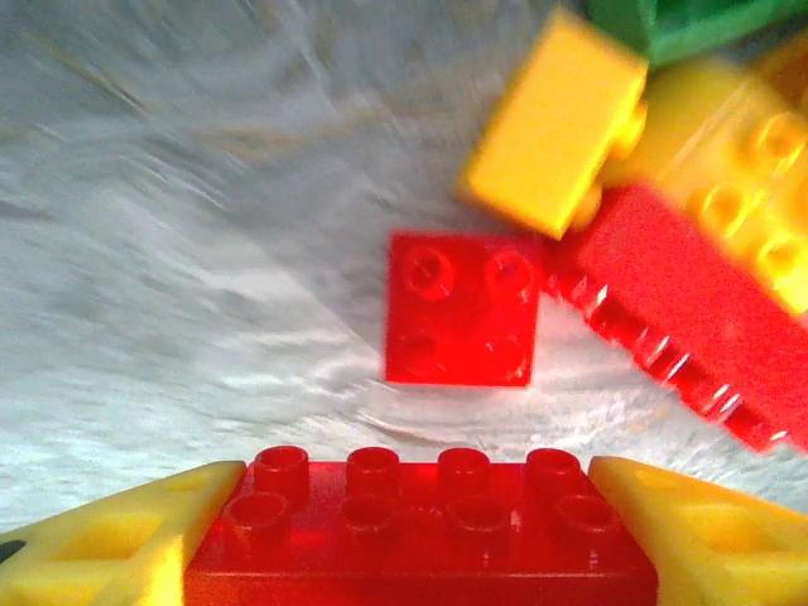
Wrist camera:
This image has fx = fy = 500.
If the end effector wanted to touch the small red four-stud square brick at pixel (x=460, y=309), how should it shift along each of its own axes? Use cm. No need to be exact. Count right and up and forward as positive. [1, 3, 2]
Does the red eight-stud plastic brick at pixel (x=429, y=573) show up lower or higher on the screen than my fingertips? lower
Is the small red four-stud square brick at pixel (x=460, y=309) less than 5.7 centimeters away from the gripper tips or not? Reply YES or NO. YES
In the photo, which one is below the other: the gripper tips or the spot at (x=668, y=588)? the spot at (x=668, y=588)
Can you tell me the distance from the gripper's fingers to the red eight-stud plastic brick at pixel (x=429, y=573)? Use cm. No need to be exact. 3
